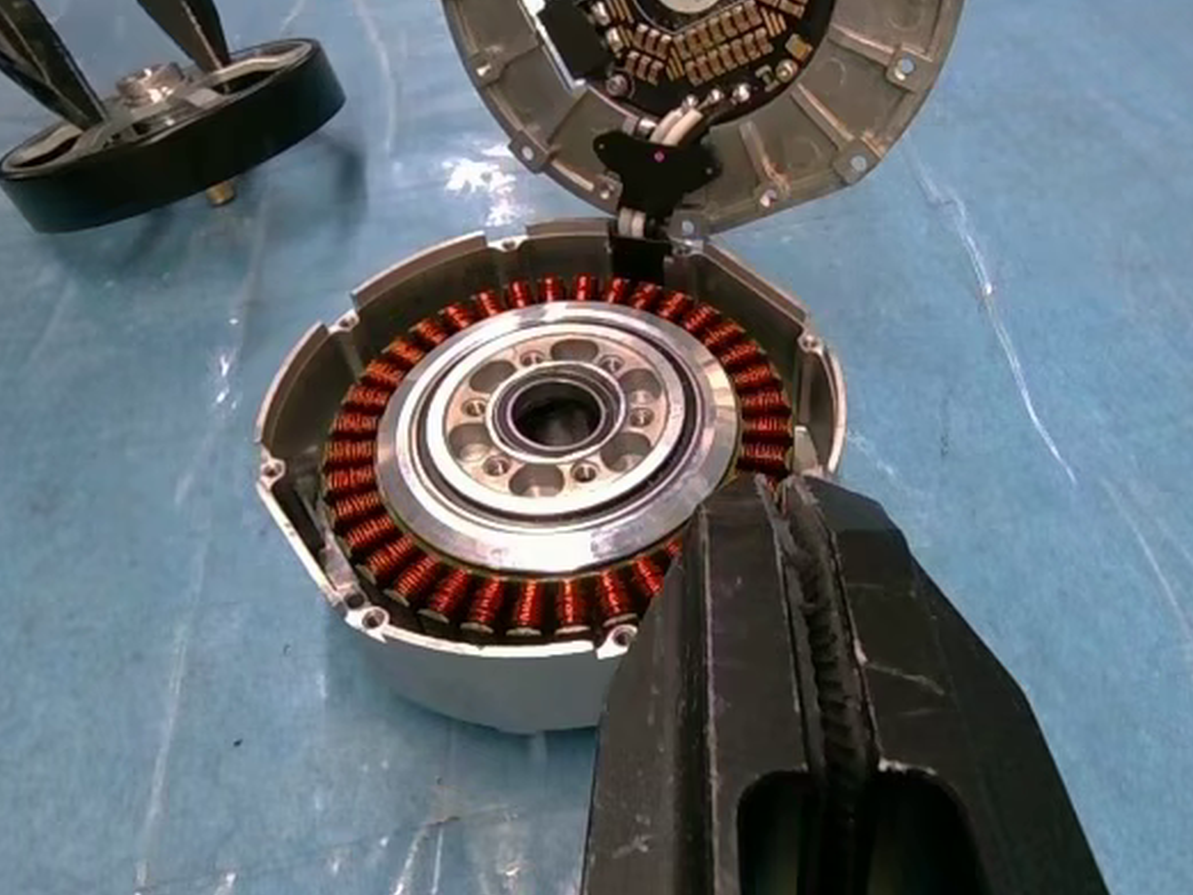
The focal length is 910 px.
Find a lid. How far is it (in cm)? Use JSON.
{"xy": [706, 46], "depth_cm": 15.6}
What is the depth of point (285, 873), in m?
0.129
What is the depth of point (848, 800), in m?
0.062
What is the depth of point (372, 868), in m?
0.129
